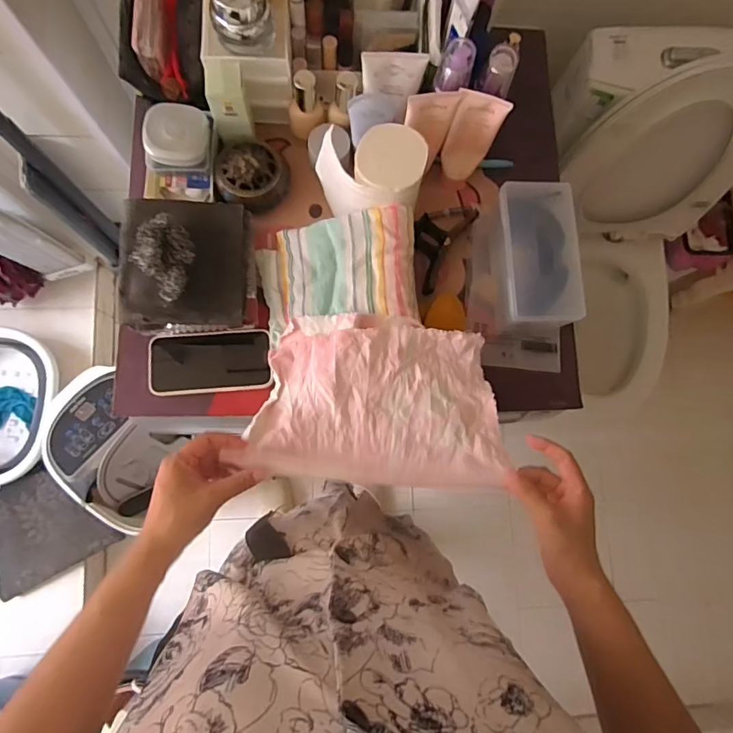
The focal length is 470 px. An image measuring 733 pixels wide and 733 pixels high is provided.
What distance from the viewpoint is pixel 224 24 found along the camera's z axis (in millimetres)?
521

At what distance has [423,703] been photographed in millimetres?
243

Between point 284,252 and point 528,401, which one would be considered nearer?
point 284,252

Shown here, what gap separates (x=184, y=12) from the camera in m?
0.56

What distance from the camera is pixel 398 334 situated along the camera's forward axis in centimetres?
52.8

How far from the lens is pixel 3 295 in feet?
3.81

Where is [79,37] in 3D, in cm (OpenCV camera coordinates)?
(-48.0, -55.1, 79.1)

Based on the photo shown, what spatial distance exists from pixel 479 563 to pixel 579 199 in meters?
0.97

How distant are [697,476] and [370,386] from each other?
1.59 metres

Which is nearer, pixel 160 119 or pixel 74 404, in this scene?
pixel 160 119

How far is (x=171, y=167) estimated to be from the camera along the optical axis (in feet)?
1.91

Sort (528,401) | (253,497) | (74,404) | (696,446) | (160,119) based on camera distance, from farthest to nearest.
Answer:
(696,446) → (253,497) → (74,404) → (528,401) → (160,119)

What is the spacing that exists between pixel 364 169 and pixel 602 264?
0.91m

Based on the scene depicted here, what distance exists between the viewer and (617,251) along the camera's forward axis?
1.17 m

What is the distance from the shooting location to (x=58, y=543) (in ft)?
3.74

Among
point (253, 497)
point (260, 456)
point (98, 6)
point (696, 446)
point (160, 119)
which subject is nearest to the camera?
point (260, 456)

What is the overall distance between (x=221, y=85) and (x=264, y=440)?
0.40 meters

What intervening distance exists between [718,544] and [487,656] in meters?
1.70

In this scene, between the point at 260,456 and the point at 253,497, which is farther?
the point at 253,497

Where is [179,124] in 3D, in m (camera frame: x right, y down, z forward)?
(-0.221, -0.287, 0.559)

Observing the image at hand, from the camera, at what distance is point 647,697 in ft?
1.18

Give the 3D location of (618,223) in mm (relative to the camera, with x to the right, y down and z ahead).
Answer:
(550, -313, 1032)

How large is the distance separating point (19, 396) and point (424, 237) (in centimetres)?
115.1
